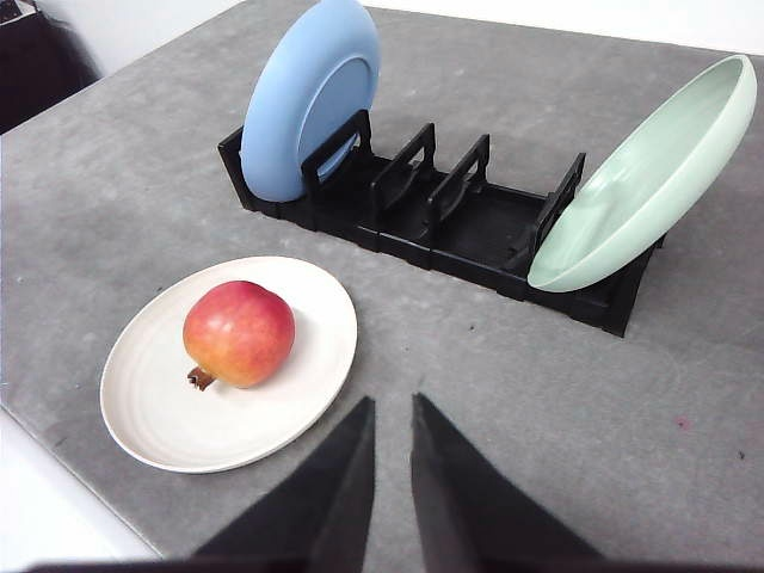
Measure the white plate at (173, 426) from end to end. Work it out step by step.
Real span ~ 19.7 cm
Edge pixels: (108, 425), (351, 304)
Span in the image = sqrt((351 - 108)**2 + (425 - 304)**2) = 271 px
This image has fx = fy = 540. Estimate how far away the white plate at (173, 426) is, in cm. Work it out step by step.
Distance from the camera = focal length * real span / span in the image = 540 * 19.7 / 271 = 39.3 cm
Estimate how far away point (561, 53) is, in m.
0.722
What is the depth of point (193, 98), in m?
0.777
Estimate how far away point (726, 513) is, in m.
0.319
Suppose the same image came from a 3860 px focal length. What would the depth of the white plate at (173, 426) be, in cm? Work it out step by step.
Distance from the camera = focal length * real span / span in the image = 3860 * 19.7 / 271 = 280.6 cm
